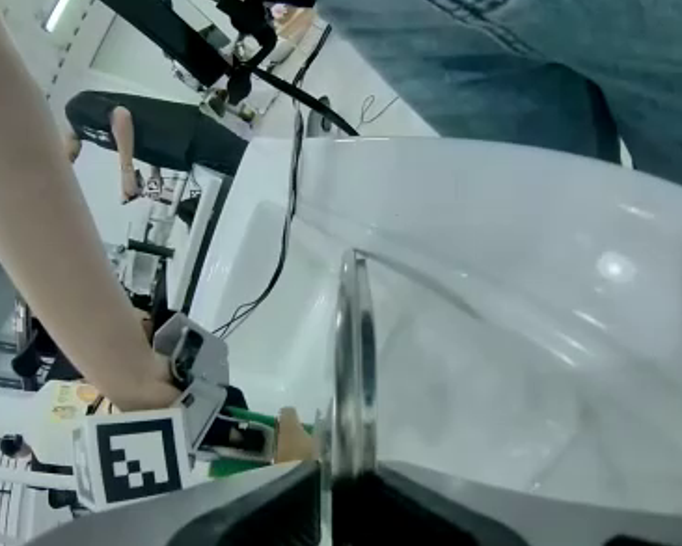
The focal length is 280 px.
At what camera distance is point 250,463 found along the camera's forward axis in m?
0.20

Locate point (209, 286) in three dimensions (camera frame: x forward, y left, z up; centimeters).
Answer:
(41.5, 20.5, -1.7)

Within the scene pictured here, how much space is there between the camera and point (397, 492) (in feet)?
0.22

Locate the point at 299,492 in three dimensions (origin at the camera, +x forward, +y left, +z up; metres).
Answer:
(0.075, 0.014, -0.072)

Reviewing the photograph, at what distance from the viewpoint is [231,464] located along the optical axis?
0.20 meters

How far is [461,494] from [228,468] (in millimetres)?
219

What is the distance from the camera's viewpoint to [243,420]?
8.53 inches

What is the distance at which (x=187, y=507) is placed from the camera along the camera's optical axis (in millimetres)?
52

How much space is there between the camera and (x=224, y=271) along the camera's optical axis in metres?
0.39

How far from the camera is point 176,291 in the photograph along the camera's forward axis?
30.26 inches

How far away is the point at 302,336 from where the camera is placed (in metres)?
0.43

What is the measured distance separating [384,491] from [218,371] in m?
0.20

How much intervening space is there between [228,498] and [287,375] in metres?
0.39

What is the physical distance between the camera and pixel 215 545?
0.04 metres

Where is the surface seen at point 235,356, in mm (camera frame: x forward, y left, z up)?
(416, 169, -131)

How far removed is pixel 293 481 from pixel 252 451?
0.557ft
